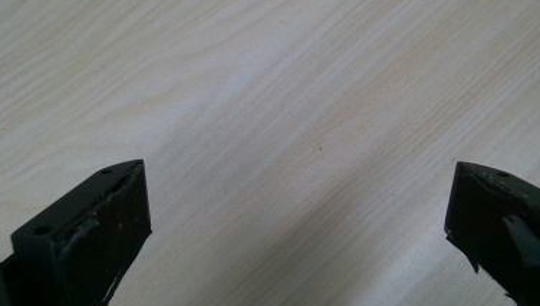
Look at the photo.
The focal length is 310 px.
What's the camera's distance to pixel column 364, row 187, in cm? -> 14.3 cm
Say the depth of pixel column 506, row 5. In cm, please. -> 16.6 cm
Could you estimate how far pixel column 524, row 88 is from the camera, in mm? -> 154 mm
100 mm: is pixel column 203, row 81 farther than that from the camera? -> yes
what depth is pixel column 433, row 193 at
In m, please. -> 0.141 m
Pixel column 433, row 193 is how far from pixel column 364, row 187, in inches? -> 1.2 in
